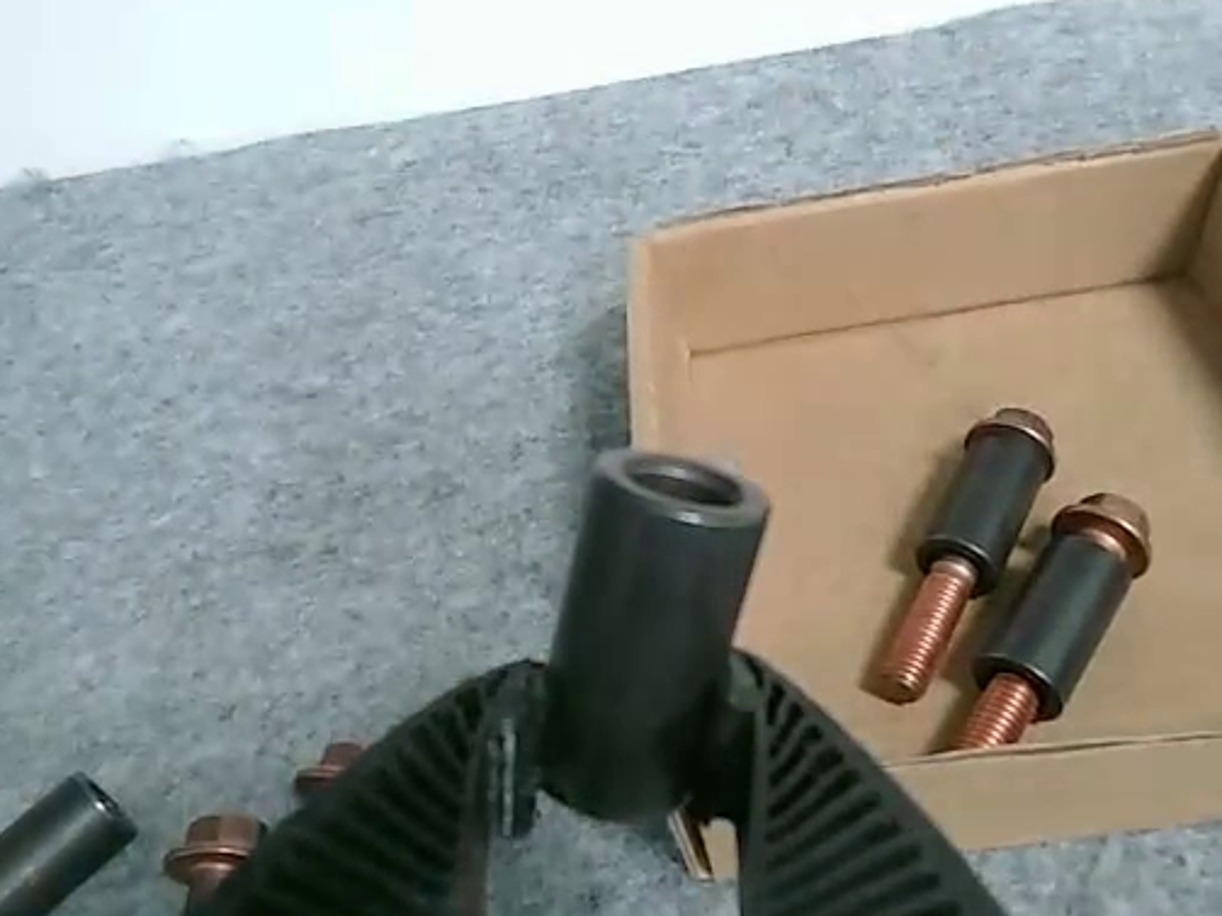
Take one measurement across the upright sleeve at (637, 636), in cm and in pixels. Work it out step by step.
Physical size ~ 1.9 cm
Edges: (559, 619), (729, 658)
Size in pixels = sqrt((729 - 559)**2 + (658 - 619)**2) = 174 px
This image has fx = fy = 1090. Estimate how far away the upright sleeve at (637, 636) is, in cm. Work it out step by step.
Depth = focal length * physical size / size in pixels = 1090 * 1.9 / 174 = 11.9 cm
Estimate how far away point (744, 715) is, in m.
0.12
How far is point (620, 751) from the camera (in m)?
0.12
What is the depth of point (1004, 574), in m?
0.24
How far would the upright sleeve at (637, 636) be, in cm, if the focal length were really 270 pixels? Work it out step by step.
Depth = focal length * physical size / size in pixels = 270 * 1.9 / 174 = 2.9 cm
